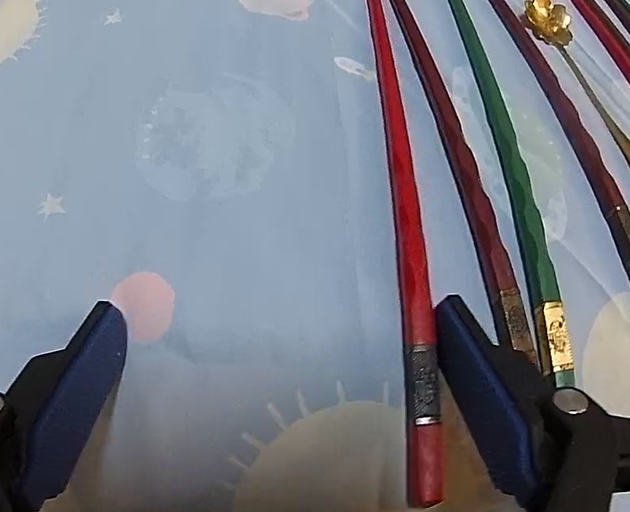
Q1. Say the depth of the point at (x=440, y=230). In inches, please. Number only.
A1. 5.5

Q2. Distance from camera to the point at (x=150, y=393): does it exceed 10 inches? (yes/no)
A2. no

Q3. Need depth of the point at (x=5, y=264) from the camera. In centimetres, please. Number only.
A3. 12.3

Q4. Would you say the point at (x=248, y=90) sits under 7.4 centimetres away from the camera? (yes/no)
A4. no

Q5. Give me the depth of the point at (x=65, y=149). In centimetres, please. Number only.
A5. 14.2

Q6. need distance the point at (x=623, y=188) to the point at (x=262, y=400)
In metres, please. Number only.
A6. 0.141

